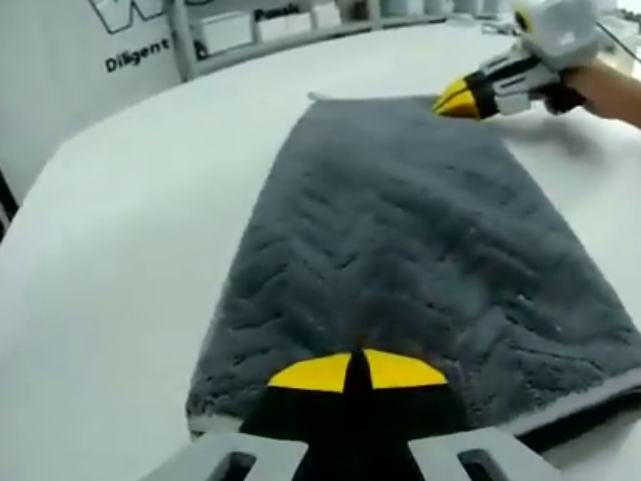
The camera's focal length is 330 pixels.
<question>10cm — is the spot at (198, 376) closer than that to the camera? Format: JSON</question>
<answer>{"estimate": false}</answer>
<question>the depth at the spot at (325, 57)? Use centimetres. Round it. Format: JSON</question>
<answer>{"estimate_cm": 73}</answer>
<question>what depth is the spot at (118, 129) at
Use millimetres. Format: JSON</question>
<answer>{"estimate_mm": 612}</answer>
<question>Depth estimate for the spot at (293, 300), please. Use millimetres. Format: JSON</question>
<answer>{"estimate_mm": 154}</answer>
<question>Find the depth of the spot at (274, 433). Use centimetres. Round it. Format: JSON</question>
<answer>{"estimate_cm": 7}</answer>
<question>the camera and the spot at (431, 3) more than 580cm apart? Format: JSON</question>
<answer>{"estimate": false}</answer>
